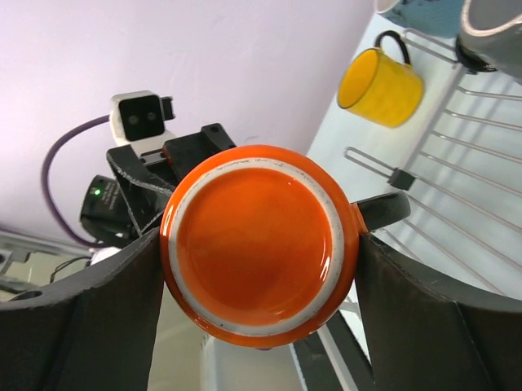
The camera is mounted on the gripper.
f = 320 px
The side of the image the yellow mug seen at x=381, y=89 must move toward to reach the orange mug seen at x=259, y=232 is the left.
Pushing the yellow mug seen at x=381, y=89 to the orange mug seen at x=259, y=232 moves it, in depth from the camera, closer
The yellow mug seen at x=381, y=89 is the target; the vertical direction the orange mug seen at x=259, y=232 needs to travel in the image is up.
